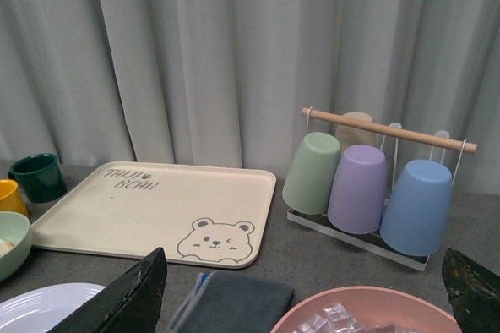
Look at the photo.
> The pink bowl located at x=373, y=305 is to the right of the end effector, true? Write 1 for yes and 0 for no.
1
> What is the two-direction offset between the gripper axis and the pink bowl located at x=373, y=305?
3.7 inches right, 7.8 inches down
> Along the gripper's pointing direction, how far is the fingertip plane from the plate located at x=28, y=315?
7.2 inches
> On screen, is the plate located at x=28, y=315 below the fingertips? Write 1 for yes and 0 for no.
1
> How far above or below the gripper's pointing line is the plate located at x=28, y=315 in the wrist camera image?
10.3 inches down
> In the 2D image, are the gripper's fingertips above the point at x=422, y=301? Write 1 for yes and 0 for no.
1
